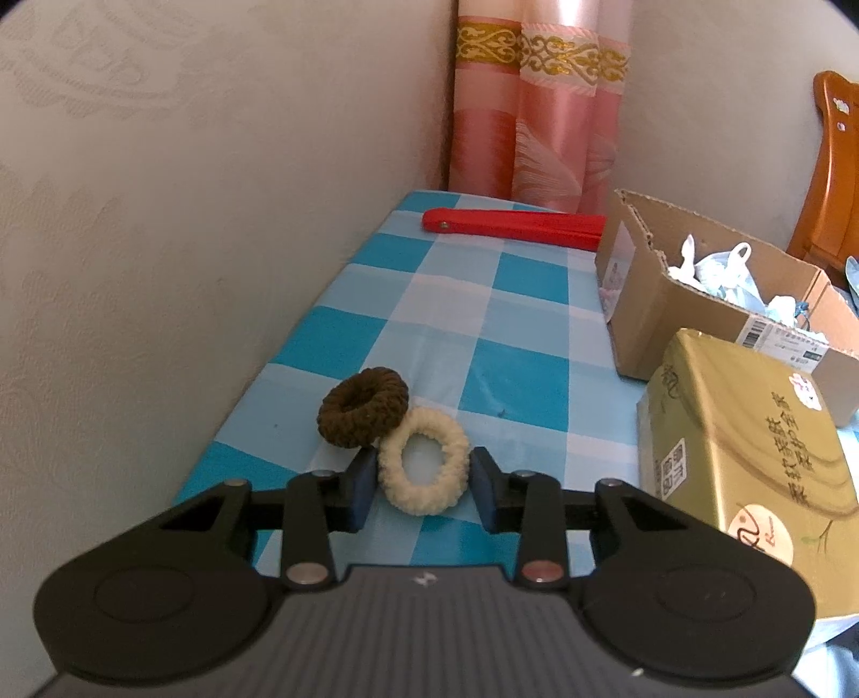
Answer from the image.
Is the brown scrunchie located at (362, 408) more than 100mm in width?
No
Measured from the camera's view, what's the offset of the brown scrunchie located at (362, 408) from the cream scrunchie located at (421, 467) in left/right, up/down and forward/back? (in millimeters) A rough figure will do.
23mm to the left / 24mm up / 3mm back
